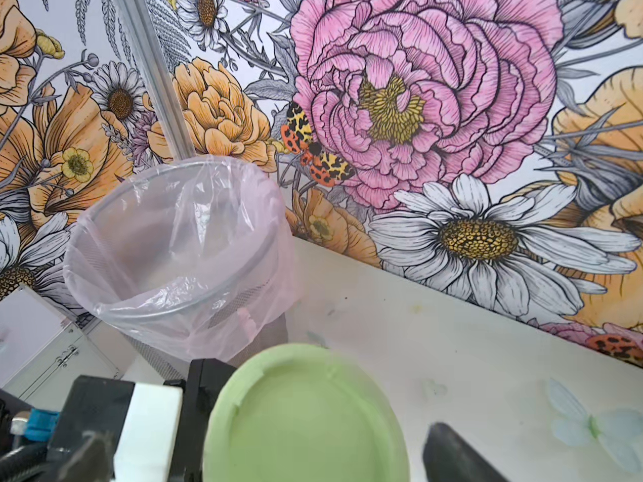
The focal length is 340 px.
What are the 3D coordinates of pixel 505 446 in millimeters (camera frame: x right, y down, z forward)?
(235, 252, 486)

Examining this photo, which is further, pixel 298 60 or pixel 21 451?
pixel 298 60

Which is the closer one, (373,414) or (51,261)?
(373,414)

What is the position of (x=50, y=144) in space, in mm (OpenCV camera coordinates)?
(-469, -155, 521)

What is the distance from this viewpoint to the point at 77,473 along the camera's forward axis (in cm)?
6.6

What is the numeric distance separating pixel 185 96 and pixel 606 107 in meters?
0.658

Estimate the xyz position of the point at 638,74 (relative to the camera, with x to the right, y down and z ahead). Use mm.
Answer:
(291, -146, 375)

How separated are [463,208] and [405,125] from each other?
0.145m

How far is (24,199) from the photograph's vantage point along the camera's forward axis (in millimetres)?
504

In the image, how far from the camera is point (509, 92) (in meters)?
0.429

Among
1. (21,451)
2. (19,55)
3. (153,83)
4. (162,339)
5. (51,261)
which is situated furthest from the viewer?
(153,83)

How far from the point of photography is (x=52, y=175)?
21.10 inches

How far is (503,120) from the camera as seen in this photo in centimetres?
44.9

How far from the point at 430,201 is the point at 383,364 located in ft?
0.824

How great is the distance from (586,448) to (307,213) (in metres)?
0.522

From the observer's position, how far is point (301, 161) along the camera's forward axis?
638mm

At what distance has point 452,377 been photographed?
1.798 feet

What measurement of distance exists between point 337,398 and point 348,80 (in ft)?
1.485

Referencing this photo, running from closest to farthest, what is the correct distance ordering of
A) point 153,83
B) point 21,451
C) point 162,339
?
point 21,451 < point 162,339 < point 153,83

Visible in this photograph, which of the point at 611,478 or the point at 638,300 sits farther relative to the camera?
the point at 638,300

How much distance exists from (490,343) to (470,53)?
0.398 metres

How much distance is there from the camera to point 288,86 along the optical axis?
1.815 ft

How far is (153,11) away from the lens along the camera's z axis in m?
0.588
